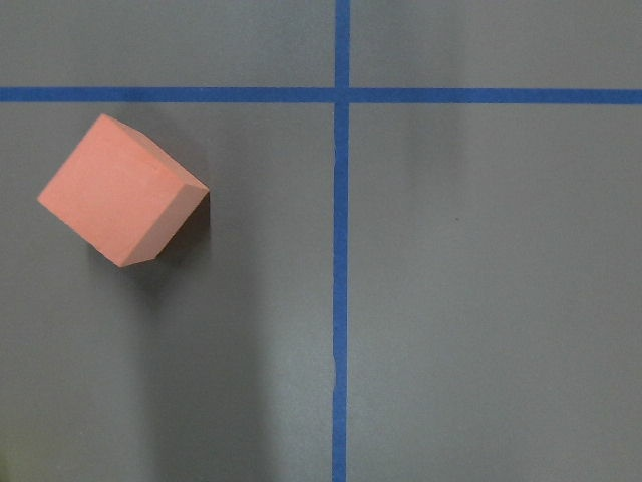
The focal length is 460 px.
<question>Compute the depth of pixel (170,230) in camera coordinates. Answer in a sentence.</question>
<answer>I'd say 28.6 cm.</answer>
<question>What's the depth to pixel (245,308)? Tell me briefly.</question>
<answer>Estimated at 33.7 cm.</answer>
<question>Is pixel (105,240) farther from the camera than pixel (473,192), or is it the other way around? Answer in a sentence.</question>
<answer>The farther one is pixel (473,192).</answer>
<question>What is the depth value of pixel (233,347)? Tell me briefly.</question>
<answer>Estimated at 33.8 cm.</answer>
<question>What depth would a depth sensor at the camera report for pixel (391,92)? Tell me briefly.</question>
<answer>Approximately 32.9 cm.</answer>
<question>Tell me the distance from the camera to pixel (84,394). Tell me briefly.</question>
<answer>About 34.0 cm from the camera.</answer>
